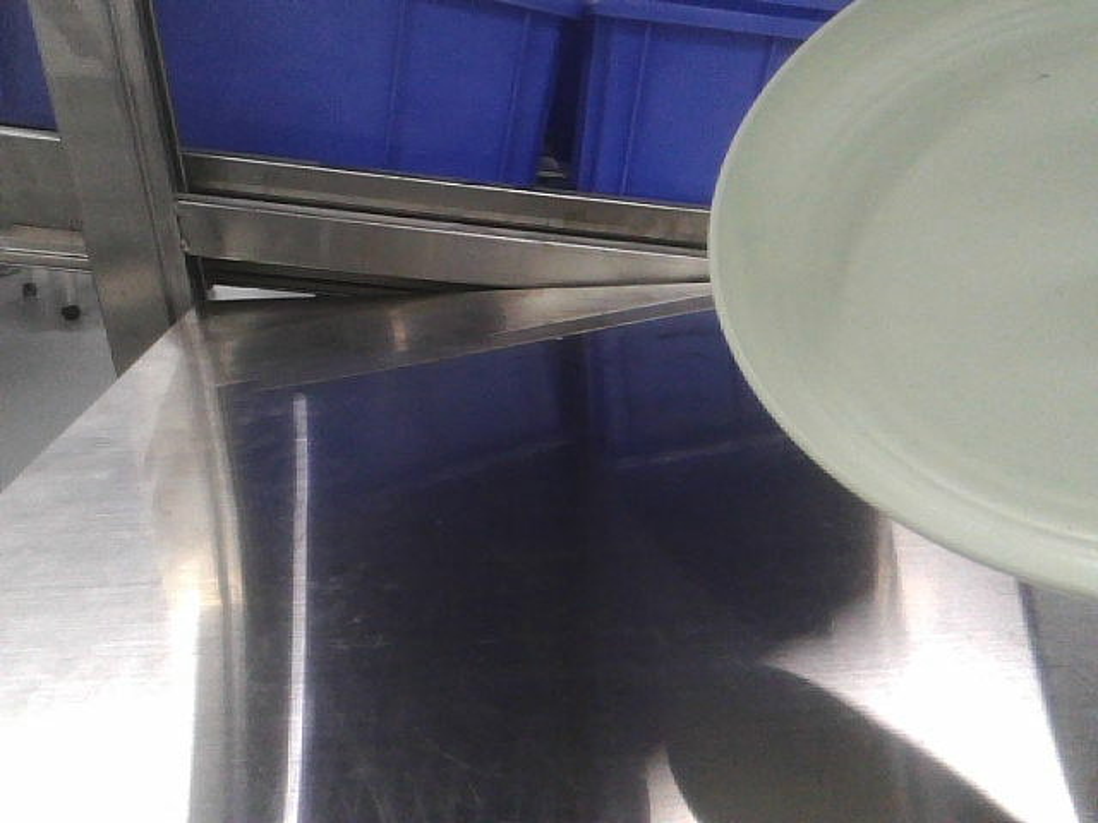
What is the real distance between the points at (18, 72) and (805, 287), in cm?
66.4
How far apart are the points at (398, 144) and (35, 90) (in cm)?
28.3
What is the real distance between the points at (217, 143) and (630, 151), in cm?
34.4
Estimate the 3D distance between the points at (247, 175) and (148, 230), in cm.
8.7
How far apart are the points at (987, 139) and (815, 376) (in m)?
0.102
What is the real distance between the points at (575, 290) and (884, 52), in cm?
37.5
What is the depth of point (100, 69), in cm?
56.1
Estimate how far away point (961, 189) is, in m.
0.267
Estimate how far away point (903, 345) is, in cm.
25.0
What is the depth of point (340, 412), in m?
0.797
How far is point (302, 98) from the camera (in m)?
0.696
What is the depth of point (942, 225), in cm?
26.2
